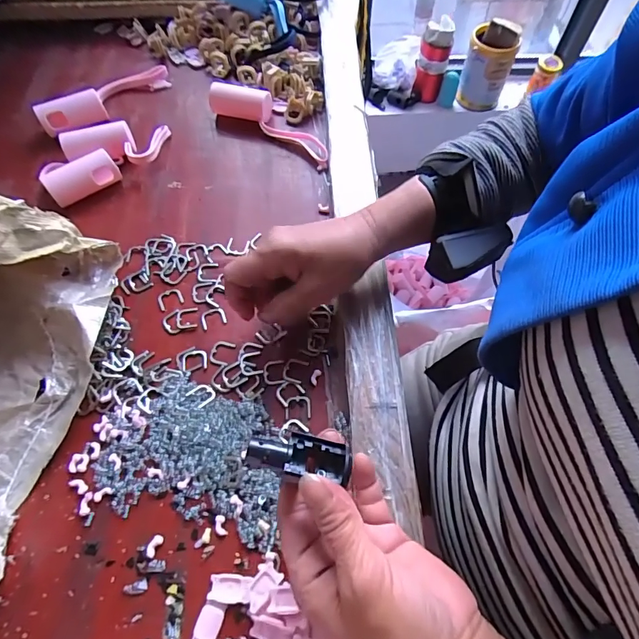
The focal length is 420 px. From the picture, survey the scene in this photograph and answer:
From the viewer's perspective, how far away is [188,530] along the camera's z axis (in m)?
0.29

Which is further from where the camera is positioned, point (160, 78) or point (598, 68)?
point (160, 78)

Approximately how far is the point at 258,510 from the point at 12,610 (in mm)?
149

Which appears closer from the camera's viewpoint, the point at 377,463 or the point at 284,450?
the point at 284,450

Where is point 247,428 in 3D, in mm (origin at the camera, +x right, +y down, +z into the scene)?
(-50, 77, 308)

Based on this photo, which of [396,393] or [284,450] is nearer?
[284,450]

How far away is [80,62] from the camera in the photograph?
1.697 ft

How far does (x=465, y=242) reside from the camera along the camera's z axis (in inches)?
12.00

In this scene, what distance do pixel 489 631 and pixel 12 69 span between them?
70.8cm

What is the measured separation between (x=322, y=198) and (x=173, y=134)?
0.595 ft

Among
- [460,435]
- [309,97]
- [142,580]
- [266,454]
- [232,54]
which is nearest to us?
[266,454]

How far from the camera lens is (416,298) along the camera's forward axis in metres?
0.98

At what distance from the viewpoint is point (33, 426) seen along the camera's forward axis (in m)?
0.31

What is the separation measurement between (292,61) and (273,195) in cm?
19.0

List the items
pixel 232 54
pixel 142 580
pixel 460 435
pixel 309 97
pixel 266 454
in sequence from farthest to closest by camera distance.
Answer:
pixel 232 54, pixel 309 97, pixel 460 435, pixel 142 580, pixel 266 454

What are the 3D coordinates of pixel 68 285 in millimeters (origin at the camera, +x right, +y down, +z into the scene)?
(-195, -28, 337)

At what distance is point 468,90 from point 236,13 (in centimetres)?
83.4

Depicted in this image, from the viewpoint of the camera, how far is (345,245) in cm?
28.5

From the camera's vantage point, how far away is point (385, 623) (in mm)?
180

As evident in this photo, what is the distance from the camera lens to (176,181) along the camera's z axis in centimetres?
42.1

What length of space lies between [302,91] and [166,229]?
22.8cm

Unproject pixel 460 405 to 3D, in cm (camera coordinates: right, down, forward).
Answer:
(10.9, 6.5, 32.3)

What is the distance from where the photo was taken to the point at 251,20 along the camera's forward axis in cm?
48.6
